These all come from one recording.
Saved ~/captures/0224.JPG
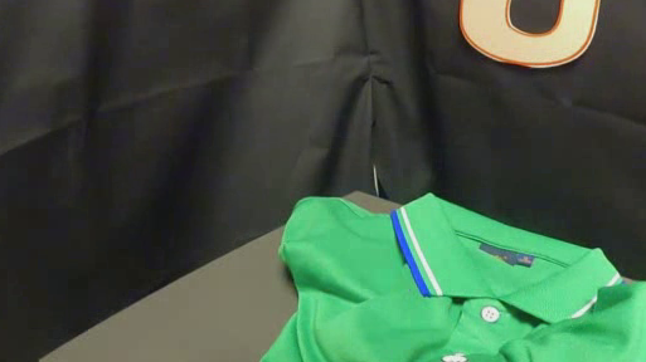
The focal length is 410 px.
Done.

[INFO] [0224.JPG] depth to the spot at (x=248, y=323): 8.9 in.
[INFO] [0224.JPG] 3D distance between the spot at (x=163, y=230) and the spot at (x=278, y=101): 15.0 in.
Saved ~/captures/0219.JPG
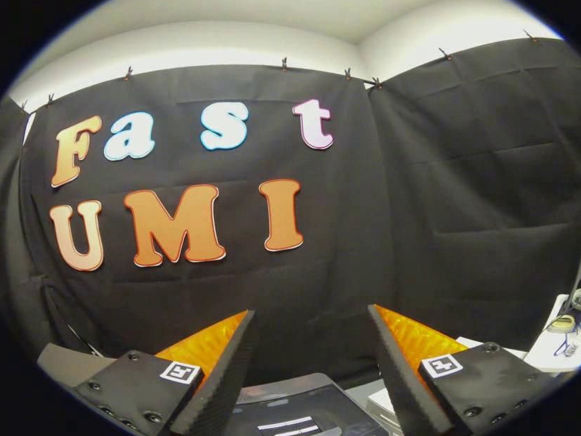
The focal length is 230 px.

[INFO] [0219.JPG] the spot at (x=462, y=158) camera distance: 29.3 in.
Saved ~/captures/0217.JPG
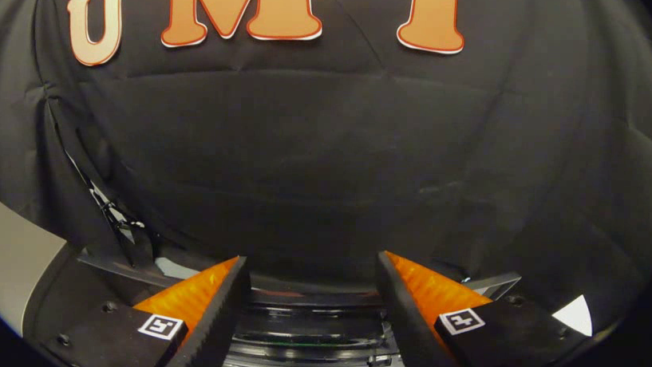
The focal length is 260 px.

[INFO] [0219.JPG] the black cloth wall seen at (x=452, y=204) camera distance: 31.3 in.
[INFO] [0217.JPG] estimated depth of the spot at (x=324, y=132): 24.1 in.
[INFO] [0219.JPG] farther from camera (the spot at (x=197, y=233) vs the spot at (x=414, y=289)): The spot at (x=414, y=289).
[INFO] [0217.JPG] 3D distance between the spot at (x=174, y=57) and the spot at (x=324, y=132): 17.2 in.
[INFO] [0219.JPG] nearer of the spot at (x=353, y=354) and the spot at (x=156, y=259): The spot at (x=156, y=259).
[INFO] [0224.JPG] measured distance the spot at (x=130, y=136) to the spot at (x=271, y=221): 16.2 in.
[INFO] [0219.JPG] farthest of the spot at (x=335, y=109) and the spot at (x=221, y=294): The spot at (x=335, y=109).
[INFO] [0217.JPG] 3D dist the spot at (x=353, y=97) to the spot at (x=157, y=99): 20.4 in.
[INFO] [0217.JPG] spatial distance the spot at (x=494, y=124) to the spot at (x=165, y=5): 35.3 in.
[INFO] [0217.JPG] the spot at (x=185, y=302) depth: 3.7 in.
